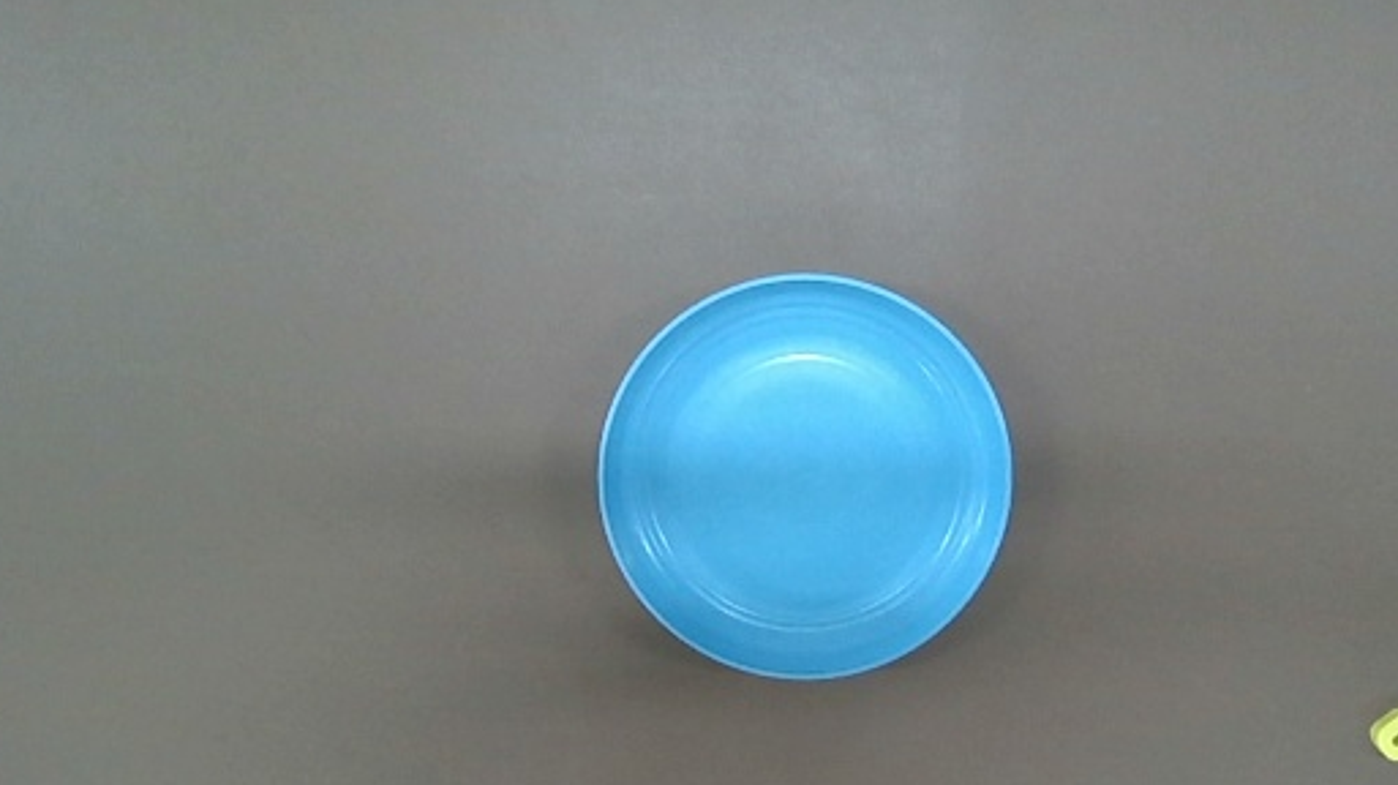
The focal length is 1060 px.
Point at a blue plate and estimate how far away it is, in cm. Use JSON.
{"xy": [802, 448], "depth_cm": 52.2}
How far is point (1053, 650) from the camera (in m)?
0.547
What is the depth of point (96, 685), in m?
0.543
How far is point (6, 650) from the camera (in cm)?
53.9
